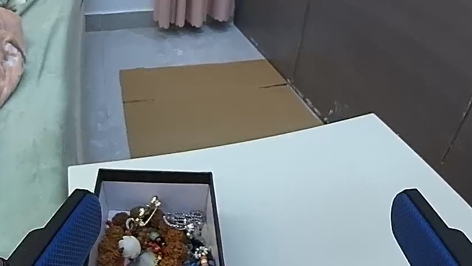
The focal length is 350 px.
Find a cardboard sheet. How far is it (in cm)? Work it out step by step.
Position in the image: (199, 106)
Edge pixels: (124, 114), (294, 92)
Apparent size = sqrt((294 - 124)**2 + (114 - 92)**2) = 171 px
True size ~ 65.6 cm
Depth = focal length * true size / apparent size = 350 * 65.6 / 171 = 134.3 cm
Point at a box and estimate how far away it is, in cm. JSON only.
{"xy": [120, 190], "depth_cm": 29.6}
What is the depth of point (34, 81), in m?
0.490
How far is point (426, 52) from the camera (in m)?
0.782
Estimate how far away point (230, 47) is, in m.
1.690
